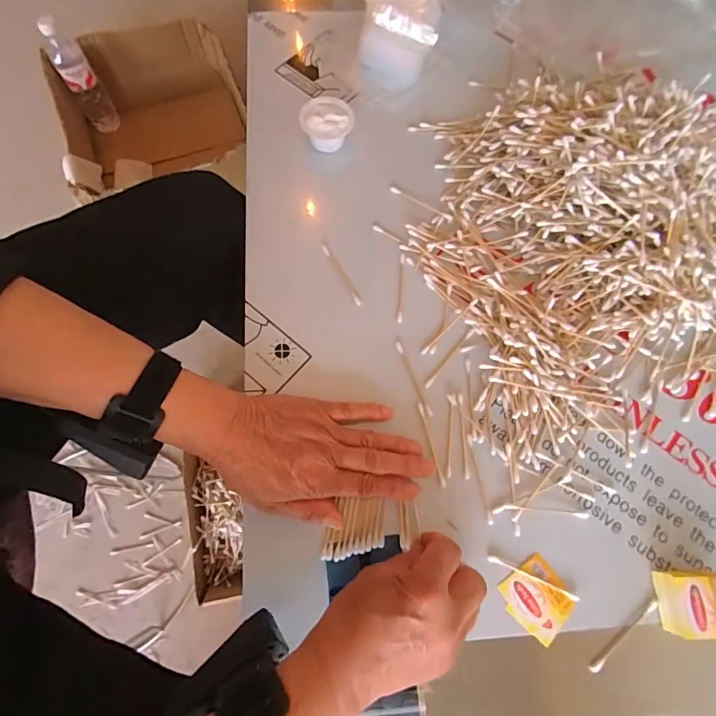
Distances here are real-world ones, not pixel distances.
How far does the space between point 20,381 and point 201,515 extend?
0.512 meters

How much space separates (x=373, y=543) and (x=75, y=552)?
2.114ft

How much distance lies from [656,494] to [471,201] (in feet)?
1.020

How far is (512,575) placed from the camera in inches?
13.15

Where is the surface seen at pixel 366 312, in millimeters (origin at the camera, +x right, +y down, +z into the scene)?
(8, -42, 399)

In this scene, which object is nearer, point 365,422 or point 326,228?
point 365,422

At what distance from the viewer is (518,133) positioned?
398 mm

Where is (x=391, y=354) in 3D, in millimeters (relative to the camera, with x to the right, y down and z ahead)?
(30, -3, 388)

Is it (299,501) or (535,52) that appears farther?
(535,52)

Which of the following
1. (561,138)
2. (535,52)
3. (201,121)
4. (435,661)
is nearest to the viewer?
(435,661)

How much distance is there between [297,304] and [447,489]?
8.25 inches

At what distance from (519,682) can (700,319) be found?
0.331 m

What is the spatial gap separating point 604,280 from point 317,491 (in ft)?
1.021

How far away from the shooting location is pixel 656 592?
33.2cm

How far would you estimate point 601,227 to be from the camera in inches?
15.18

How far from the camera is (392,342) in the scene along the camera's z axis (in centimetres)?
39.1

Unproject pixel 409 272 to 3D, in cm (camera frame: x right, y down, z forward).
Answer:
(4.9, -8.2, 41.4)

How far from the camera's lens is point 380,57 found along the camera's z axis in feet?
1.561

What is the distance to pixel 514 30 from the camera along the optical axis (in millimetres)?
493

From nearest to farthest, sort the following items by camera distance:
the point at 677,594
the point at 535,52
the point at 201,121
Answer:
the point at 677,594 → the point at 535,52 → the point at 201,121

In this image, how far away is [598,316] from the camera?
388 millimetres

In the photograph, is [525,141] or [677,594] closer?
[677,594]

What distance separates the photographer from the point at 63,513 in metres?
0.737
